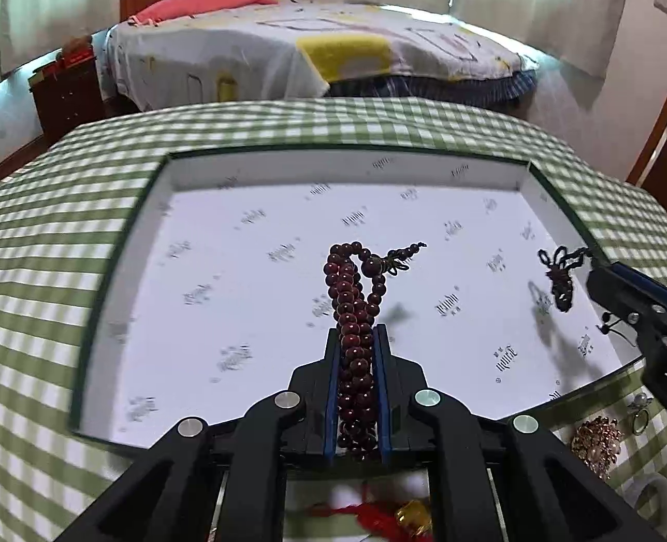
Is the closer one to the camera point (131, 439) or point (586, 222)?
point (131, 439)

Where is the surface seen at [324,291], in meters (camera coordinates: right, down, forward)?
(-0.005, 0.012, 0.187)

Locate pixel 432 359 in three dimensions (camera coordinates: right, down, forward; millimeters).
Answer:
(53, 48, 161)

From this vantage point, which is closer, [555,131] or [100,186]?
[100,186]

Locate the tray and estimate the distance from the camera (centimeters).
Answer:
(522, 177), 26.5 centimeters

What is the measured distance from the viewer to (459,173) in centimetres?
26.0

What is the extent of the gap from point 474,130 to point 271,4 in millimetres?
1981

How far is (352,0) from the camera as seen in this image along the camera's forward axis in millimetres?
1534

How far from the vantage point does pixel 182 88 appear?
724 millimetres

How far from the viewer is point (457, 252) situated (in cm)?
21.4

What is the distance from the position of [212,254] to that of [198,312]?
4.5 cm

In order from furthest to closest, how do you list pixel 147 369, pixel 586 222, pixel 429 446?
1. pixel 586 222
2. pixel 147 369
3. pixel 429 446

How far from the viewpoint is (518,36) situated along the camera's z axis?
40.44 inches

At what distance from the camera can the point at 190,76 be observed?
65.8 centimetres

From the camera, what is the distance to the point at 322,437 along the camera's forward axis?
0.07 meters

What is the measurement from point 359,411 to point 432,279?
124 millimetres

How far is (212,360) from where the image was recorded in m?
0.15

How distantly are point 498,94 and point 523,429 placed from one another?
1.39m
